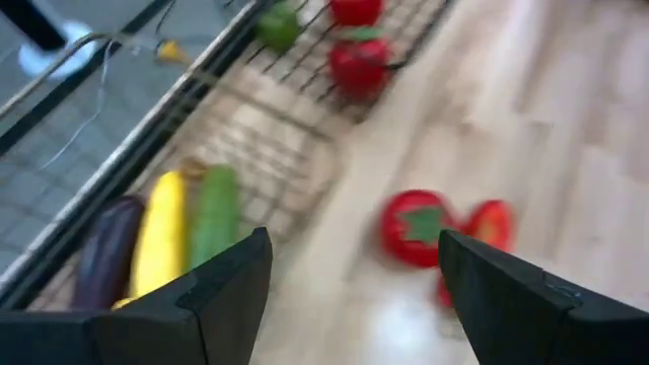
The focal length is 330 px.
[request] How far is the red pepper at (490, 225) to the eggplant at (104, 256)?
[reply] 33.0 cm
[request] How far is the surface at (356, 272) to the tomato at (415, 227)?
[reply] 7.9 cm
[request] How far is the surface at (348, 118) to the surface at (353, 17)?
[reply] 11.5 cm
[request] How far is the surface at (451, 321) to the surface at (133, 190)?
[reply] 32.8 cm
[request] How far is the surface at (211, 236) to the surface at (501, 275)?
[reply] 23.9 cm
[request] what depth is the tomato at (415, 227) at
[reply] 26.0 cm
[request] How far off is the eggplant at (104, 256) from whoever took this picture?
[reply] 26.3 cm
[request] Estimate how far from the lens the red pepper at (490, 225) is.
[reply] 29.6 cm
